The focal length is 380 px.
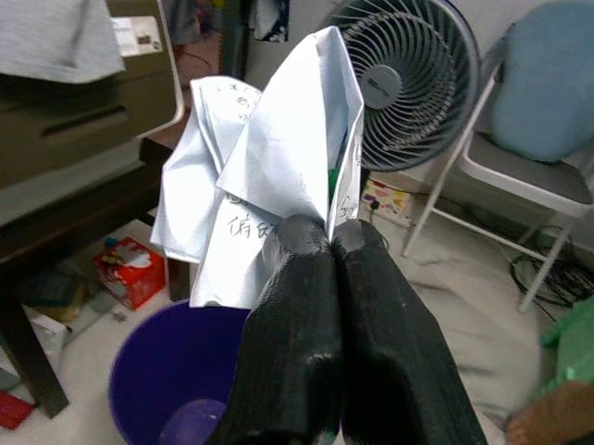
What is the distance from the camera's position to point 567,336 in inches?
38.45

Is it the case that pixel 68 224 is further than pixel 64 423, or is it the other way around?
pixel 64 423

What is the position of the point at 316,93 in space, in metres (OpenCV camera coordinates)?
(0.006, -0.038, 0.105)

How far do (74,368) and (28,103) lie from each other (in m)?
0.63

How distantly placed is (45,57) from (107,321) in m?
0.69

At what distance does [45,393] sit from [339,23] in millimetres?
821

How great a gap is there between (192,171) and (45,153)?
1.459 ft

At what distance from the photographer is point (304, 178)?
4.02 inches

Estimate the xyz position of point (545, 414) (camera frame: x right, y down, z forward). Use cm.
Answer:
(55.1, 41.8, 81.3)

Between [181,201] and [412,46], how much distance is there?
1.647 ft

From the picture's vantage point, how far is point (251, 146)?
112mm

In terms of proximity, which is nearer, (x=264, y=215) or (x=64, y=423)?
(x=264, y=215)

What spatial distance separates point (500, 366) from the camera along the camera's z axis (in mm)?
987

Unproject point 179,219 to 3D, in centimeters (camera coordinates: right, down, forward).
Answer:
(-3.6, -0.2, 11.5)

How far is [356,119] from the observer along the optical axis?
0.354ft

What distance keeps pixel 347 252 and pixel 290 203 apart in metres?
0.03

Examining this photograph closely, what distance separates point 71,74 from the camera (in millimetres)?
422

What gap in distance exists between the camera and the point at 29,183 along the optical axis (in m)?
0.50

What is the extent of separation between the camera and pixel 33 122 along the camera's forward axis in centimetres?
43.7

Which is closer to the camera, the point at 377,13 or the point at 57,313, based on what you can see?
the point at 377,13

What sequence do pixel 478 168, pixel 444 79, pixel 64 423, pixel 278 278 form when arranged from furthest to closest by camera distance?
pixel 478 168 > pixel 64 423 > pixel 444 79 > pixel 278 278

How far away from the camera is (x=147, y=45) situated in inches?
21.84

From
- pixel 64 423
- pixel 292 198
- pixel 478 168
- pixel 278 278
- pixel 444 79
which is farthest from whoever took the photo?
pixel 478 168
